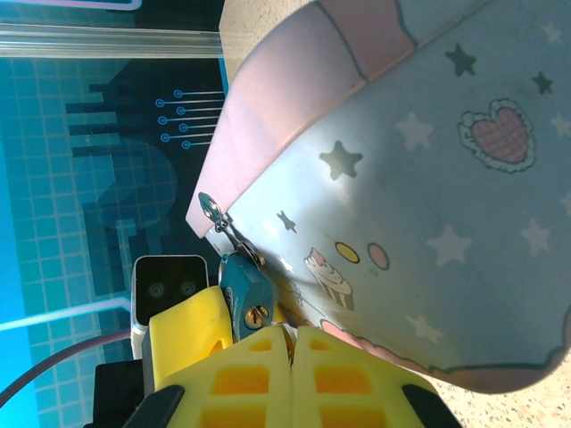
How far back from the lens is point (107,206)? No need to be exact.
About 659 millimetres.
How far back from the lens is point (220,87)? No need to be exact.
About 759 millimetres.
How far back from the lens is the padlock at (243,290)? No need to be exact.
About 109 millimetres.
